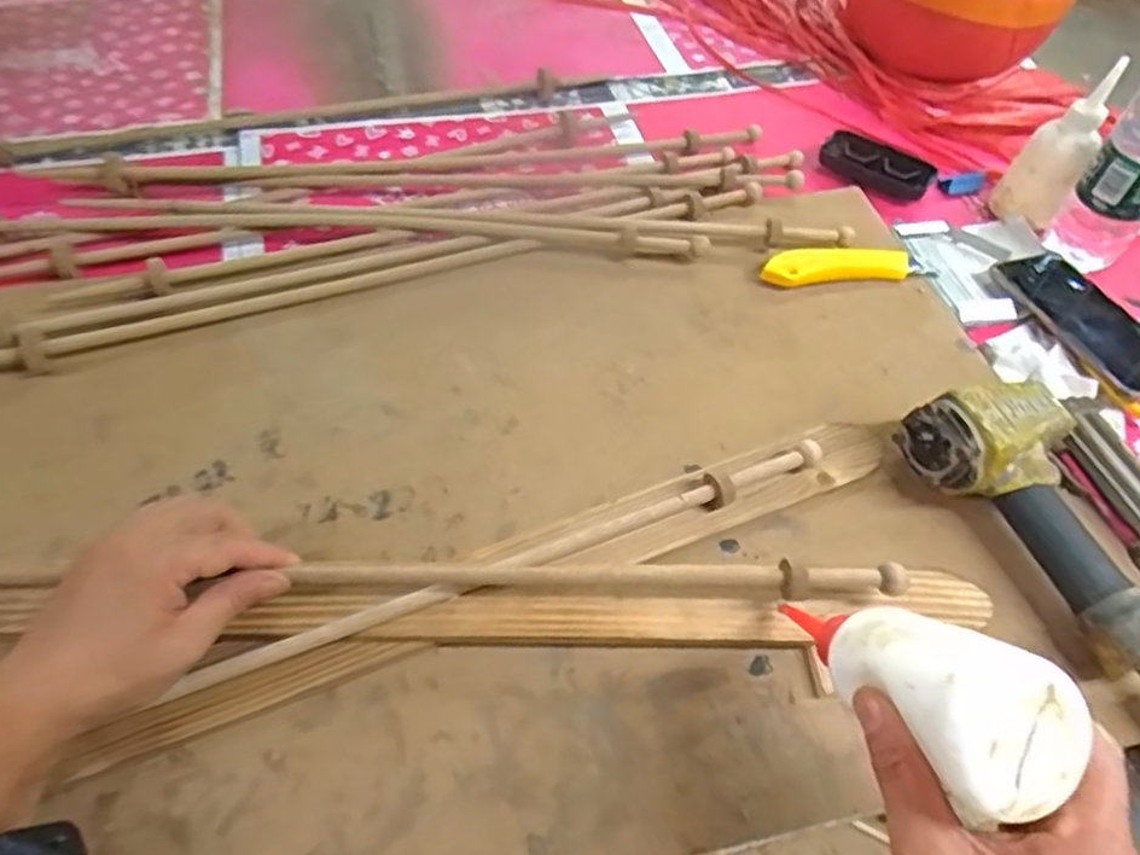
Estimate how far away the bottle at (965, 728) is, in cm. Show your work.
Edge pixels: (788, 604), (1009, 828)
True size parallel to the image plane ≈ 13.4 cm
Size in the image = √((1009 - 788)² + (828 - 604)²) = 315 px
Focal length ≈ 760 px
Depth = focal length · true size / size in the image = 760 · 13.4 / 315 = 32.3 cm
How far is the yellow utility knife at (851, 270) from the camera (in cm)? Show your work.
Edge pixels: (758, 274), (916, 263)
True size parallel to the image plane ≈ 14.0 cm
Size in the image = √((916 - 758)² + (274 - 263)²) = 158 px
Depth = focal length · true size / size in the image = 760 · 14.0 / 158 = 67.3 cm
